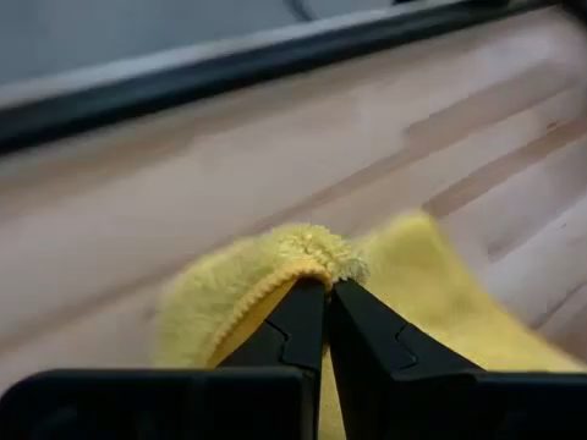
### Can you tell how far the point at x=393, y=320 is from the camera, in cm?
7.4 centimeters

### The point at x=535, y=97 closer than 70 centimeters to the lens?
yes

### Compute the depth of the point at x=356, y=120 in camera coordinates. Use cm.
28.1 centimeters

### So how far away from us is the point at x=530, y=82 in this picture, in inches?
14.3 inches

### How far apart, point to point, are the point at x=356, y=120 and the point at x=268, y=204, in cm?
9.8 centimeters

